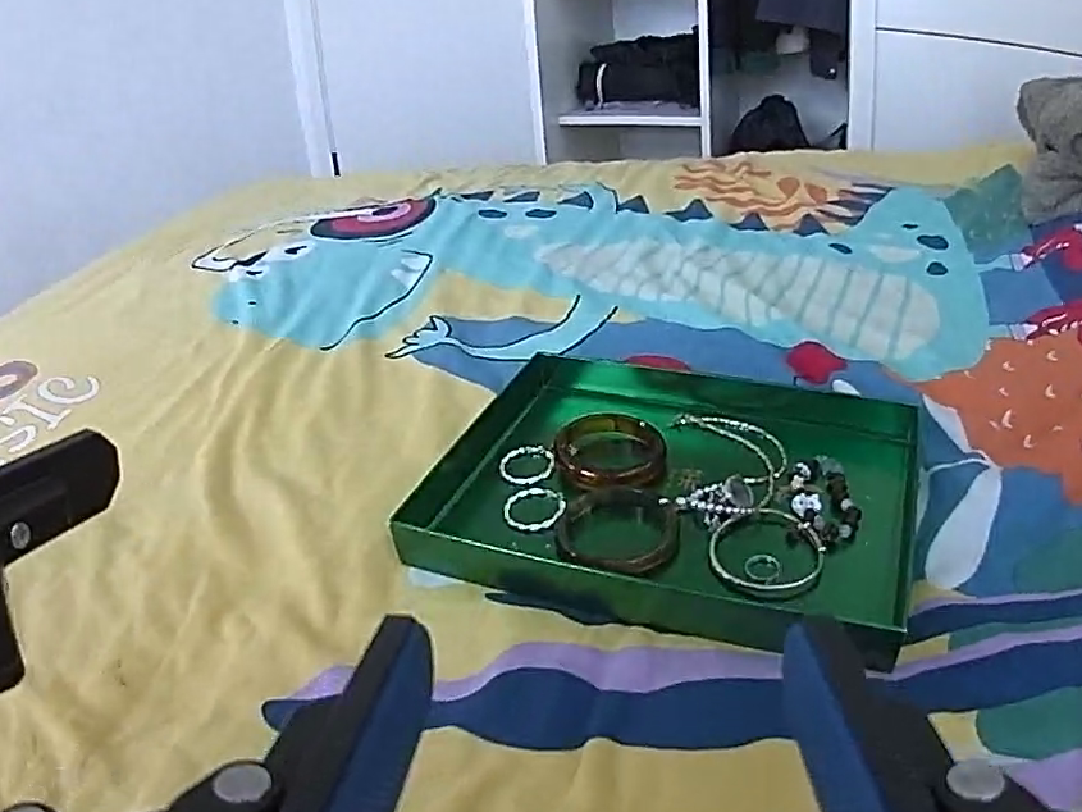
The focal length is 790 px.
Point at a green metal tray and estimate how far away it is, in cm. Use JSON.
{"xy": [493, 548], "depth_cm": 43.4}
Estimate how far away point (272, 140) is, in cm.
242.1
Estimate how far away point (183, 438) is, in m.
0.602
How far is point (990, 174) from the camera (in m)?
1.038
